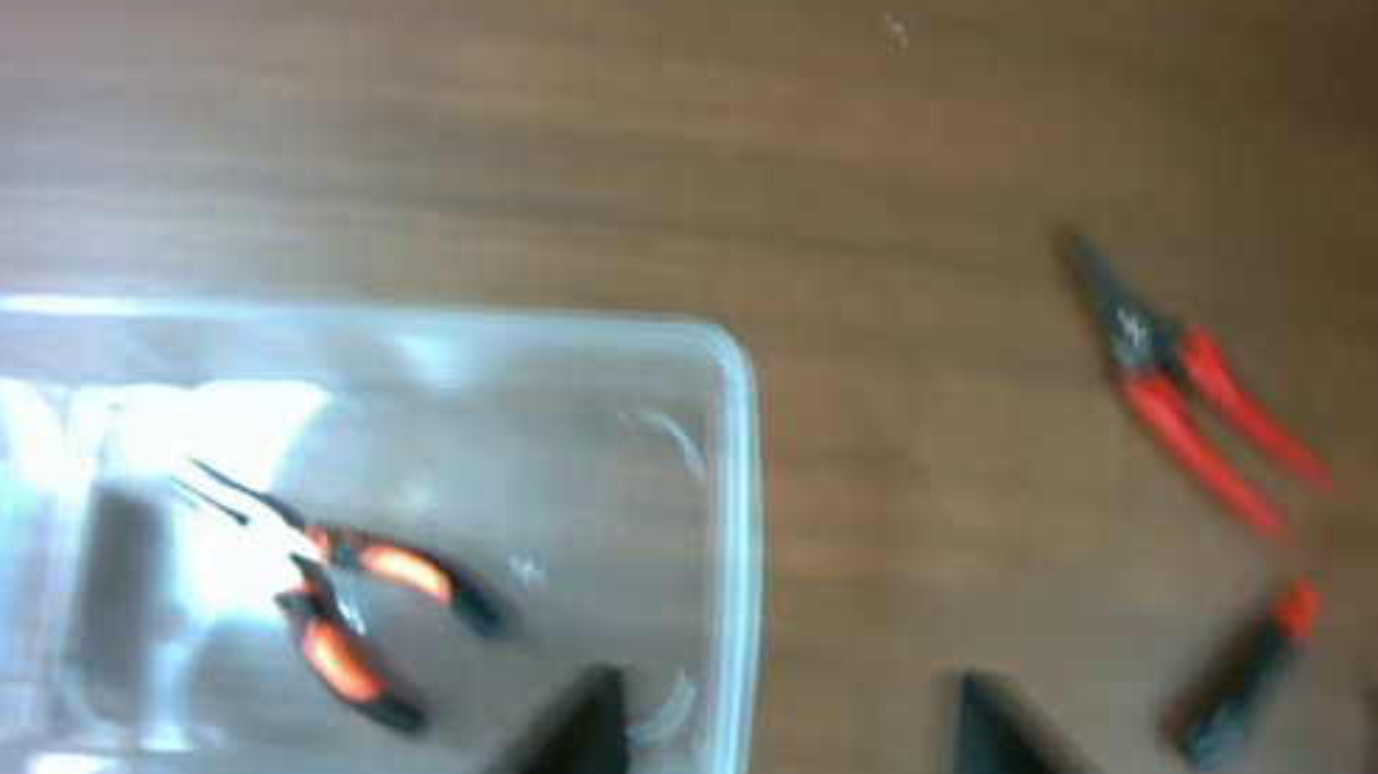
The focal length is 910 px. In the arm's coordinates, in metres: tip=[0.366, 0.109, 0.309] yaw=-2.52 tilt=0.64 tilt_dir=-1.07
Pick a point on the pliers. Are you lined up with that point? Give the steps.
Pliers: at (1166, 353)
Where the gripper would land, going straight down: (727, 598)
Offset right in the image ≈ 0.207 m
Offset up in the image ≈ 0.115 m
Image right, in the arm's axes = (cos(yaw), sin(yaw)) = (cos(-2.52), sin(-2.52)) = (-0.813, -0.582)
Image up, in the arm's axes = (-sin(yaw), cos(yaw)) = (0.582, -0.813)
Move = offset right · image right + offset up · image up = 0.207 · (-0.813, -0.582) + 0.115 · (0.582, -0.813) = (-0.101, -0.214) m
Goal = tip + move = (0.366, 0.109) + (-0.101, -0.214) = (0.265, -0.105) m
Length of the move = √((-0.101)² + (-0.214)²) = 0.237 m
Lined up (within 0.02 m)? 0.237 ≥ 0.02, so no
